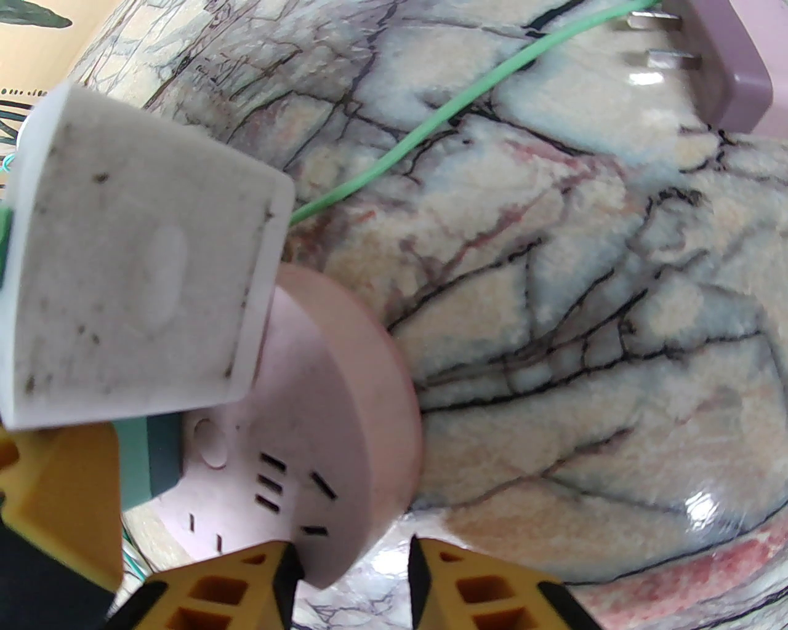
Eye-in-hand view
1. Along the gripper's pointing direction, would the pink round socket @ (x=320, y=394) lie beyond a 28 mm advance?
No.
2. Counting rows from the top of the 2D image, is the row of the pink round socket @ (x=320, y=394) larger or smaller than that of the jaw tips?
Smaller.
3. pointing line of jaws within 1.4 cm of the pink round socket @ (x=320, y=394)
No.
